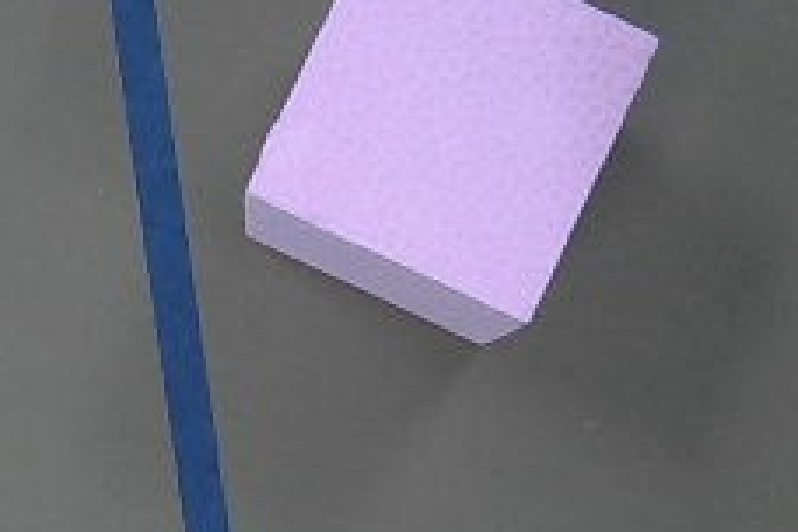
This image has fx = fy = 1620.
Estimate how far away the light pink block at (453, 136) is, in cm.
31.0
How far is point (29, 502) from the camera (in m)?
0.373
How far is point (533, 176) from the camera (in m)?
0.309
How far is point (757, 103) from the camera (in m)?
0.377
